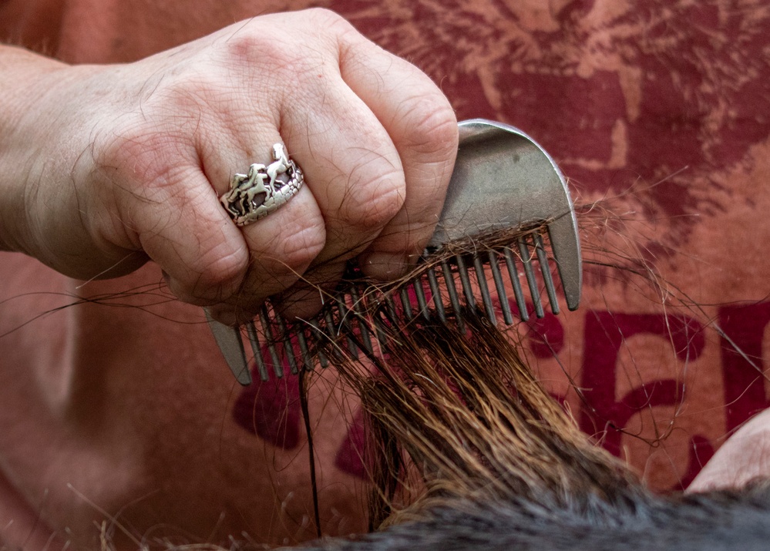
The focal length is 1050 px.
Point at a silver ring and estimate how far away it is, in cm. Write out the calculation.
Pixel: (263, 188)
Opposite edges: (228, 213), (296, 163)
Span in the image = √((296 − 228)² + (213 − 163)²) = 84 px
Actual span ≈ 2.0 cm
Distance = focal length × actual span / span in the image = 1050 × 2.0 / 84 = 25.0 cm
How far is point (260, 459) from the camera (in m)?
0.356
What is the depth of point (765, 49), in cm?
34.1
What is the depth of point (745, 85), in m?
0.342
